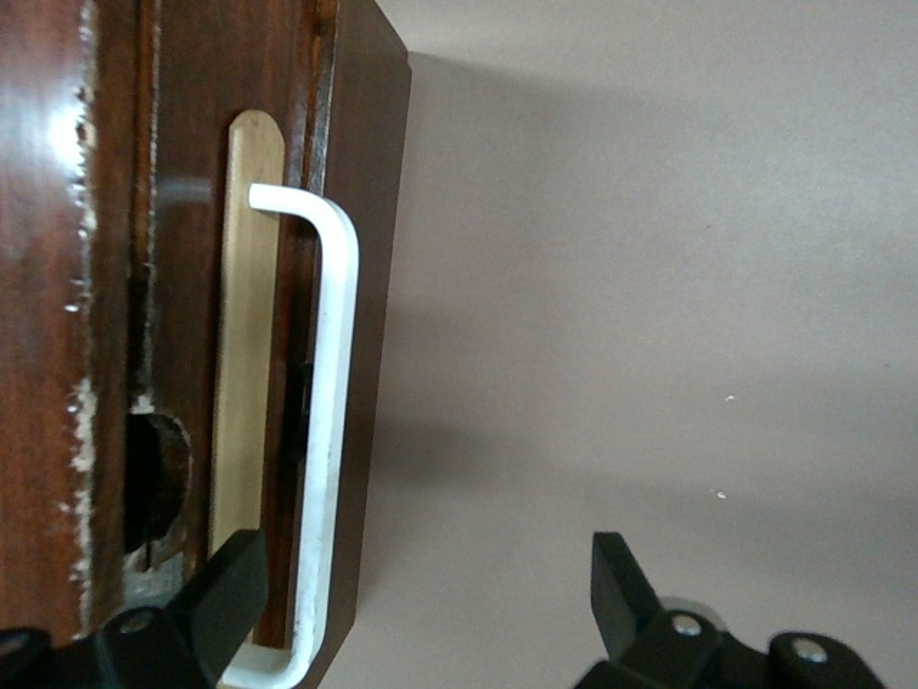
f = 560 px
Q: From the wrist camera view, how far is the white U-shaped bar handle at x=260, y=666 from the fingertips in cm?
A: 7.7
